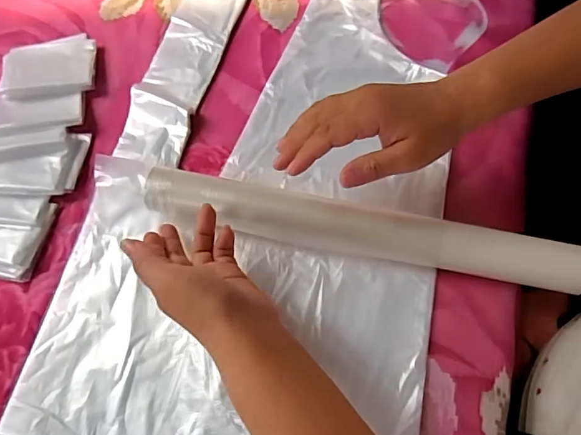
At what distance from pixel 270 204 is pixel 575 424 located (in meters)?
0.29

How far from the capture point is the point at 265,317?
0.30 metres

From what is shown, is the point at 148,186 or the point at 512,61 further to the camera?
the point at 148,186

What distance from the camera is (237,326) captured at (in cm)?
28.3

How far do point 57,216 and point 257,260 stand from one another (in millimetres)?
186

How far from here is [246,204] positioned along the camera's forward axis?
39.3 cm

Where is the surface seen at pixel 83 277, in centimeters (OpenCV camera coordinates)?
(-17.0, 5.2, 41.2)

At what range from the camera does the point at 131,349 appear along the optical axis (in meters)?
0.38

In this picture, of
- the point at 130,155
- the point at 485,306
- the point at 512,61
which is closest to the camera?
the point at 512,61

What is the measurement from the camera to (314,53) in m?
0.48

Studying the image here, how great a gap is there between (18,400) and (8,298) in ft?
0.29

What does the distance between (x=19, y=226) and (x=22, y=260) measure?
0.03m

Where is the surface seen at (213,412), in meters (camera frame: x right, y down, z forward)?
(-0.056, 0.146, 0.350)

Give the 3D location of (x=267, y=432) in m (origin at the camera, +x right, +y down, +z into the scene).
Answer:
(-0.012, 0.117, 0.251)

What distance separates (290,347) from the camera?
0.955 feet

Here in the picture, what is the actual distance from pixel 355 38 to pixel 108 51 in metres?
0.25

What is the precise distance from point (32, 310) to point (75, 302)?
0.04 metres

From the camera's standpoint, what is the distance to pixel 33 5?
54.5cm

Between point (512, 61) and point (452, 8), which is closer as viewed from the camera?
point (512, 61)

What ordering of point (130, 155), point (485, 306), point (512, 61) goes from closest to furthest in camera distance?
1. point (512, 61)
2. point (485, 306)
3. point (130, 155)

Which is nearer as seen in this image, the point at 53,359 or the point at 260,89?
the point at 53,359

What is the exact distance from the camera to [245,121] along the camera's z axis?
0.47m

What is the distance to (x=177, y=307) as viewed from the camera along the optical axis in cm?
29.1
